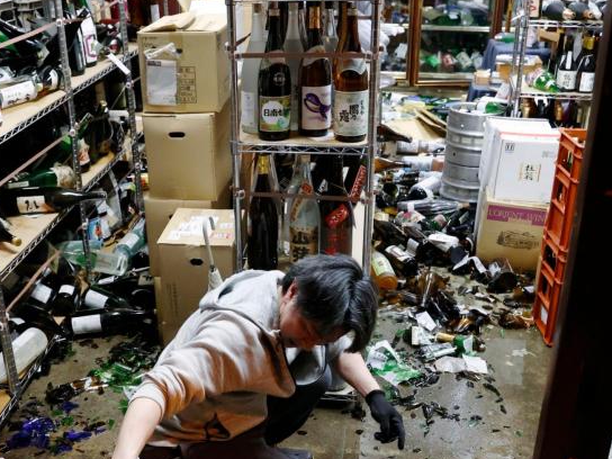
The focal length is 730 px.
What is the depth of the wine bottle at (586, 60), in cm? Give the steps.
Edges: (589, 36), (583, 92)
True size ~ 33.6 cm
Size in the image = sqrt((589 - 583)**2 + (92 - 36)**2) = 56 px
Distance from the camera = focal length * true size / size in the image = 730 * 33.6 / 56 = 438.0 cm
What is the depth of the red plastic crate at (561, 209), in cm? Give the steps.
Edges: (566, 172), (553, 242)
True size ~ 31.9 cm
Size in the image = sqrt((566 - 553)**2 + (242 - 172)**2) = 71 px
Distance from the camera = focal length * true size / size in the image = 730 * 31.9 / 71 = 328.0 cm
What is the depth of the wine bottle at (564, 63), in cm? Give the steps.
Edges: (566, 35), (566, 91)
True size ~ 34.1 cm
Size in the image = 91 - 35 = 56 px
Distance from the camera = focal length * true size / size in the image = 730 * 34.1 / 56 = 444.5 cm
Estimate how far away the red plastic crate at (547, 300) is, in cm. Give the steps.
Edges: (550, 267), (542, 338)
True size ~ 33.5 cm
Size in the image = sqrt((550 - 542)**2 + (338 - 267)**2) = 71 px
Distance from the camera = focal length * true size / size in the image = 730 * 33.5 / 71 = 344.4 cm
